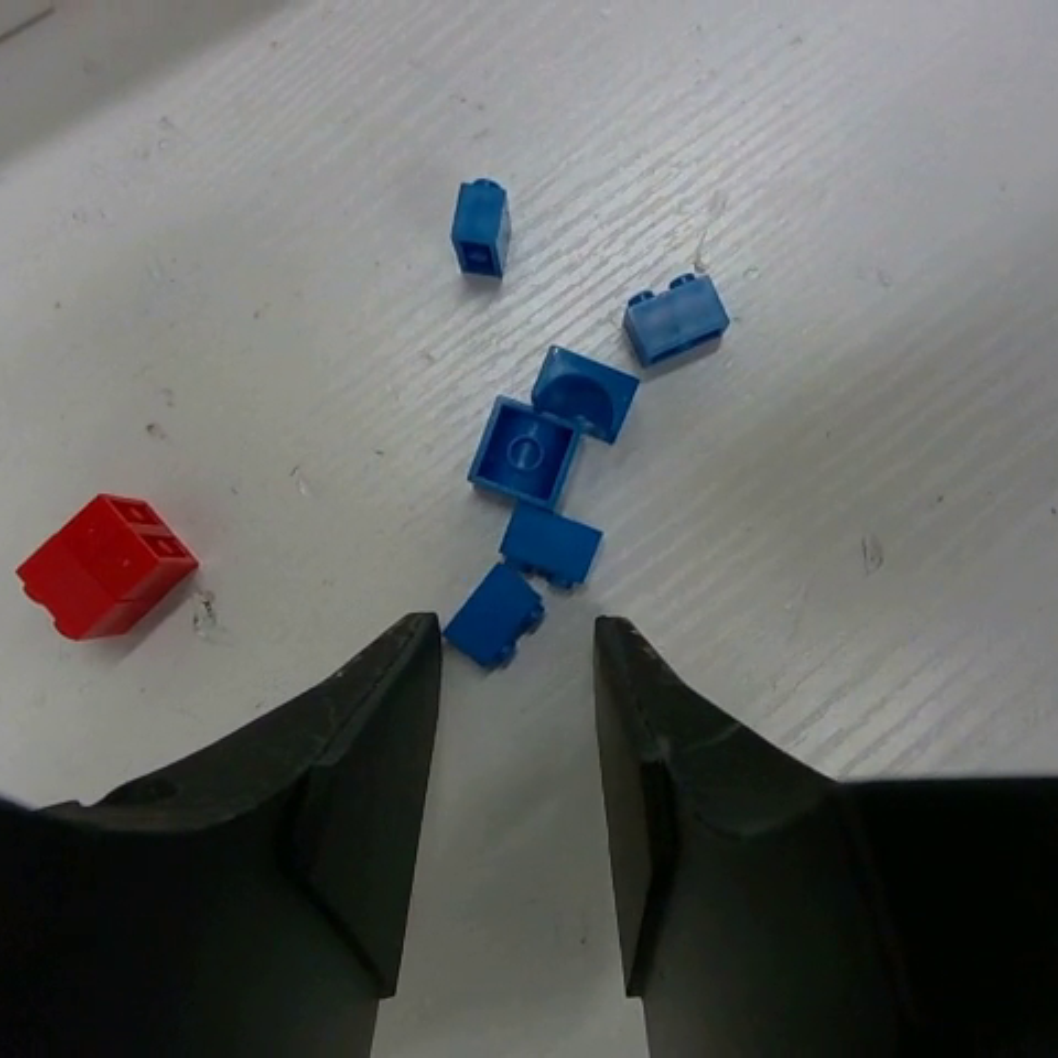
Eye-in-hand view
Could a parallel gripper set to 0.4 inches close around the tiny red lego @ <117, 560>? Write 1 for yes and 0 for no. 0
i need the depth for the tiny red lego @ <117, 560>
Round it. about 14 centimeters
